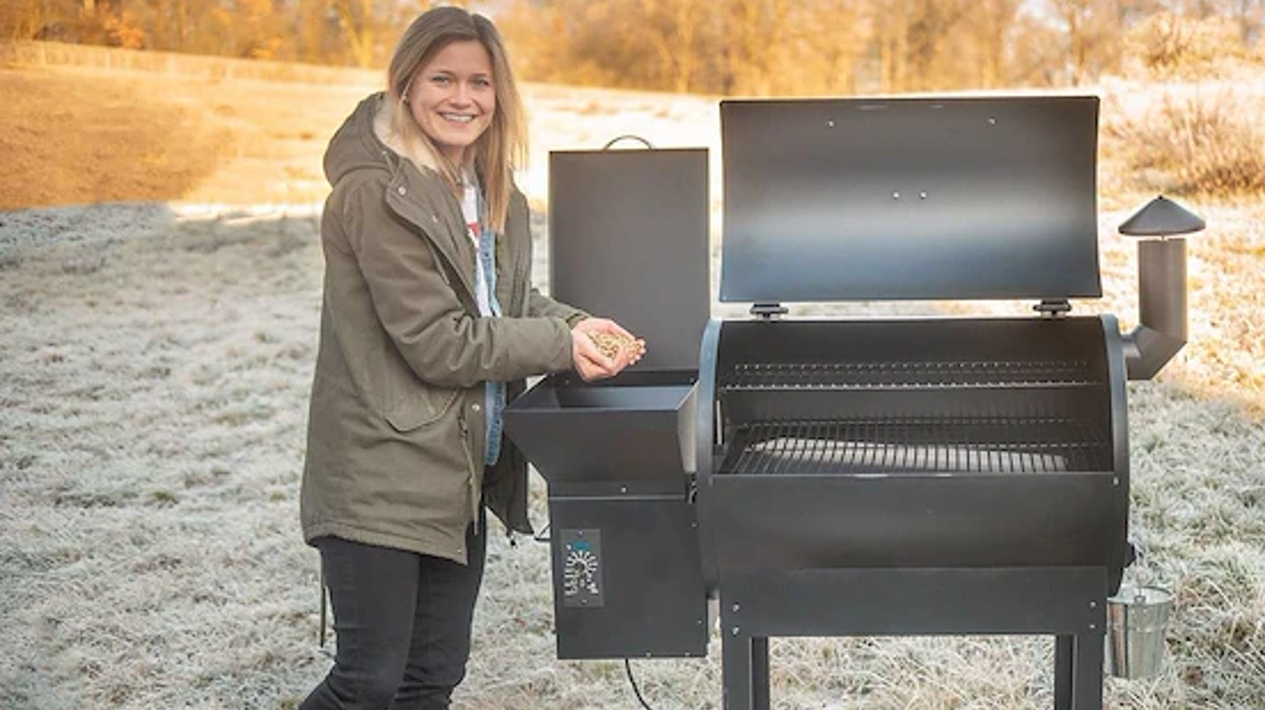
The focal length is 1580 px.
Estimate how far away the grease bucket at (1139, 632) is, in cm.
284.0
